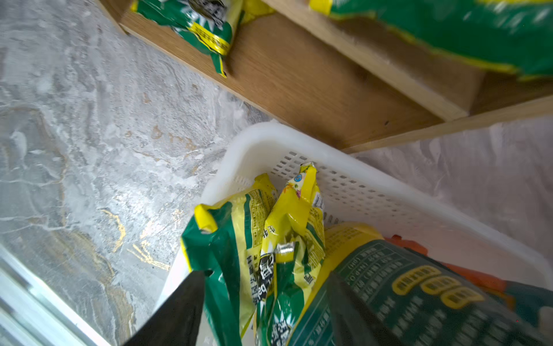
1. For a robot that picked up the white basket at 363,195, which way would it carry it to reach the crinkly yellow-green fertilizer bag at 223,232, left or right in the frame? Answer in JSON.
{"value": "left"}
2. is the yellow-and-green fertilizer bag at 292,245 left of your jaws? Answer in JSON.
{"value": false}
